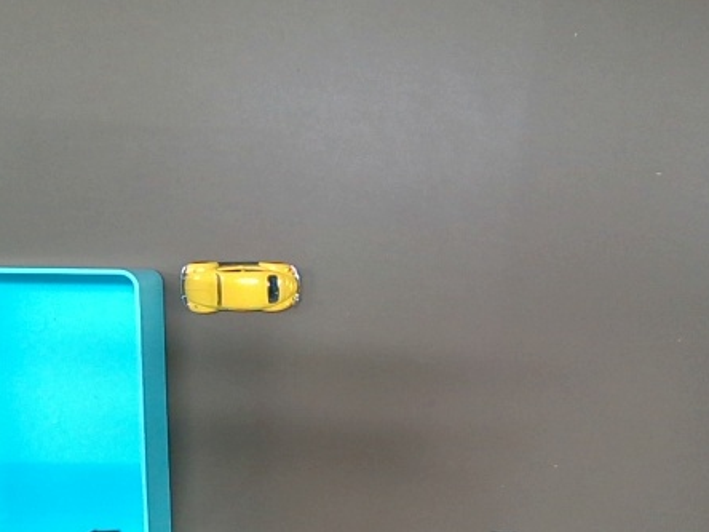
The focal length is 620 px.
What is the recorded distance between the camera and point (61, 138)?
0.58 meters

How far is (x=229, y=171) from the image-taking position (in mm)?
586

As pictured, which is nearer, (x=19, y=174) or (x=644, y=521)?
(x=19, y=174)

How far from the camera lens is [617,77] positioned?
0.59 m

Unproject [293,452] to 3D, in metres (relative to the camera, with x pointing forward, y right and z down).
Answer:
(0.611, -0.062, 0.188)

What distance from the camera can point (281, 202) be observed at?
1.934ft

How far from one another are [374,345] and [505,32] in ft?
1.03

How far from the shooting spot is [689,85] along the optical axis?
23.20 inches

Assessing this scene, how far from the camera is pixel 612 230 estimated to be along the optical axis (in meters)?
0.60

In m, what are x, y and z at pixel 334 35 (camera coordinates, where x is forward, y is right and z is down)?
(0.577, -0.018, -0.208)

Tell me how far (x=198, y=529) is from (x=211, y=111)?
1.365 feet

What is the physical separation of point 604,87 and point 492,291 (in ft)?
0.70

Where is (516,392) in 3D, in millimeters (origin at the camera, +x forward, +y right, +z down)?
(611, 162, 126)

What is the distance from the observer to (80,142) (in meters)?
0.58

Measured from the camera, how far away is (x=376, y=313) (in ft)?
1.97

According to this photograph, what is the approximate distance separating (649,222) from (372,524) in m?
0.41

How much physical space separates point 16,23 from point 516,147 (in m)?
0.47

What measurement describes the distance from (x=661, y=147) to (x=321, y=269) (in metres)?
0.34

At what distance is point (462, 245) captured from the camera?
1.960ft
